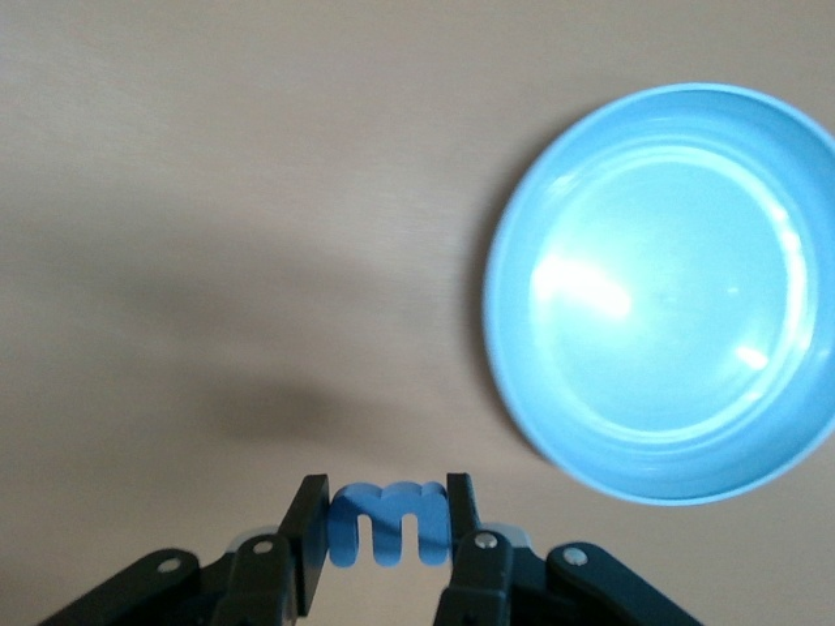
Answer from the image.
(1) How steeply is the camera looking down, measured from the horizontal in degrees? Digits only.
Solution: 82
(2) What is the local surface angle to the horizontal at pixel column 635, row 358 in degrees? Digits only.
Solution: 1
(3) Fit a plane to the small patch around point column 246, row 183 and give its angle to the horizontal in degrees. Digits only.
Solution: 0
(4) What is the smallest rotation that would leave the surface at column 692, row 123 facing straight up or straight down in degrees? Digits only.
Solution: 31
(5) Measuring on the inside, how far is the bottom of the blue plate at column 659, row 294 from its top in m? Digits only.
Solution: 0.02
